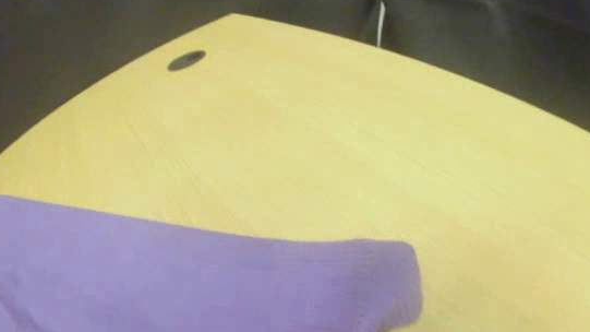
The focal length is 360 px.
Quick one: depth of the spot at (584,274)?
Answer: Depth: 121 mm.
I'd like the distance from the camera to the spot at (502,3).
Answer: It's about 405 mm away.
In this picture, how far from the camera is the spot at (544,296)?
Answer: It's roughly 122 mm from the lens.
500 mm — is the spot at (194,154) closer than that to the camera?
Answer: yes
